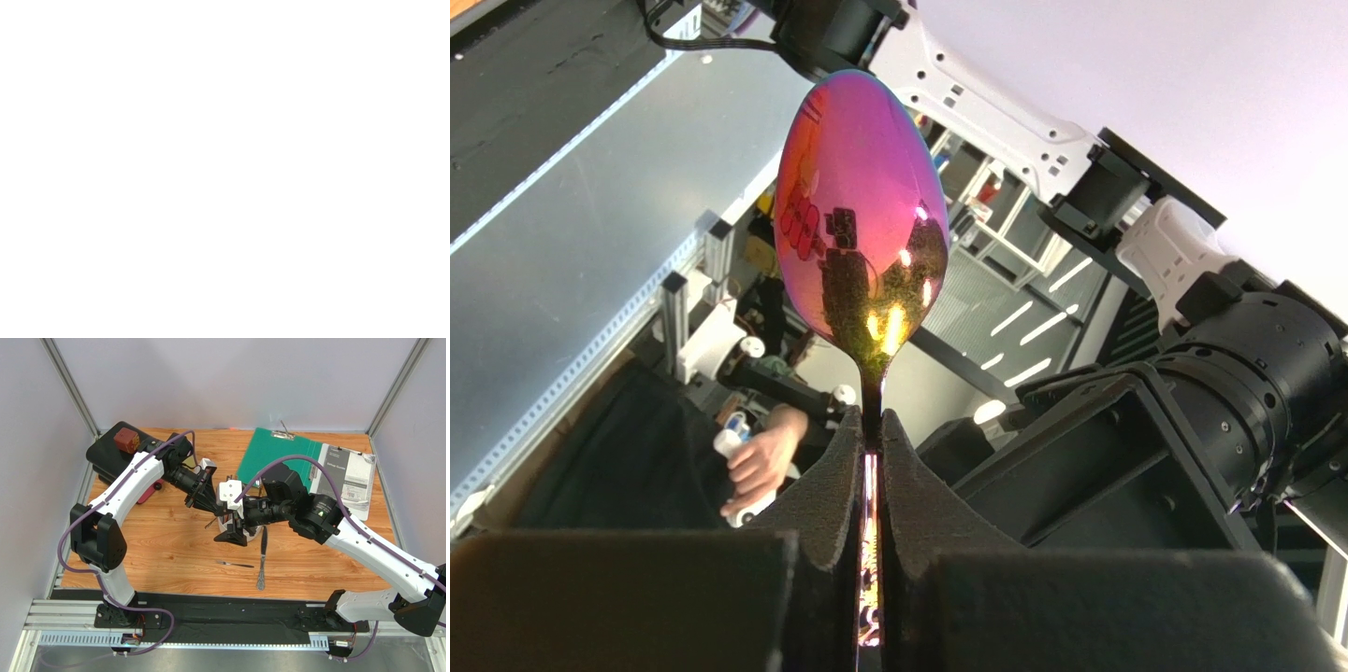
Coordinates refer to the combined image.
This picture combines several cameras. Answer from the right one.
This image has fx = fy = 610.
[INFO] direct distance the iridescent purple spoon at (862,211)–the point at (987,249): 426 cm
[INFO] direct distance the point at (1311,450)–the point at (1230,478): 5 cm
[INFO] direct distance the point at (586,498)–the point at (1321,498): 96 cm
